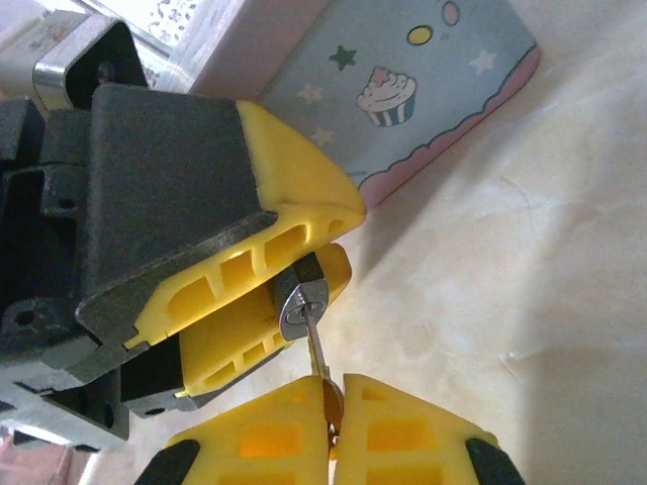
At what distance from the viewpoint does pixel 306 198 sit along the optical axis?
0.09 meters

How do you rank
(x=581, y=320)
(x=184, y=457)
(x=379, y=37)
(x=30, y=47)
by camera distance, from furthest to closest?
(x=30, y=47) > (x=379, y=37) > (x=581, y=320) > (x=184, y=457)

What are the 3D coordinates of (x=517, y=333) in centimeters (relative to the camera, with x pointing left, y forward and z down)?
(-4.4, 8.9, 2.0)

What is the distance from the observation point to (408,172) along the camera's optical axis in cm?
13.5

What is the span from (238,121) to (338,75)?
0.03 m

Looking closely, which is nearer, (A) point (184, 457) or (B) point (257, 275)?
(A) point (184, 457)

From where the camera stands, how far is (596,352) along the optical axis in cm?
7.6

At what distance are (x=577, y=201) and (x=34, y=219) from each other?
0.397ft

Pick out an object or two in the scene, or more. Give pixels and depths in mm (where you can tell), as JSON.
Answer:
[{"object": "thin metal key", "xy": [317, 352]}, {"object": "small dark padlock", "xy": [301, 301], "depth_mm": 110}]

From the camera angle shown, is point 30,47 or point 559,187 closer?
point 559,187

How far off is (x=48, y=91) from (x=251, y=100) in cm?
6.6

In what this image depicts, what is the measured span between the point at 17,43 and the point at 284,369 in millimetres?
148

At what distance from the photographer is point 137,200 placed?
7.8 centimetres

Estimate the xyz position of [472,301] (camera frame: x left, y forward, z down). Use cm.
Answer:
(-3.8, 10.1, 1.4)

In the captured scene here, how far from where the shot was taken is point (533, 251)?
93 millimetres

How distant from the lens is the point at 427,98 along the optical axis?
0.11 meters

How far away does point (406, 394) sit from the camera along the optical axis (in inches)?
3.13

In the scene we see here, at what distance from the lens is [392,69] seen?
10.7 cm
